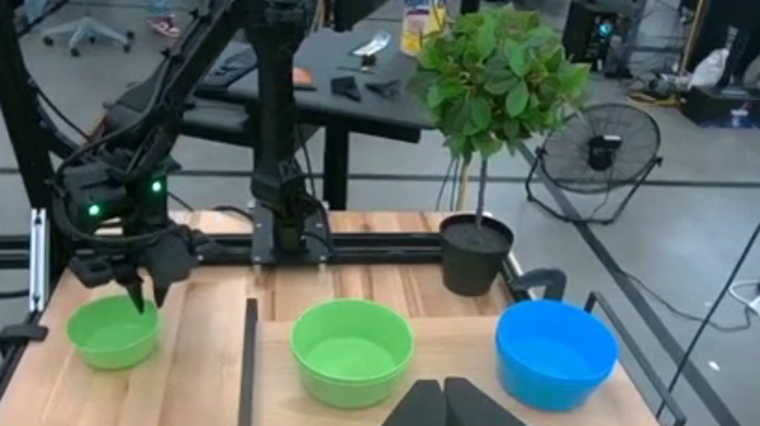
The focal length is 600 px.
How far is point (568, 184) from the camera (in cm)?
289.0
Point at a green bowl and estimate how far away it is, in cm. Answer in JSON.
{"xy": [351, 336], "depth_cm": 63.2}
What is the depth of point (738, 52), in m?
4.200
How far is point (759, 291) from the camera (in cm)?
256.7
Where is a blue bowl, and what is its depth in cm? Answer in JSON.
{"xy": [553, 341], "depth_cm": 63.1}
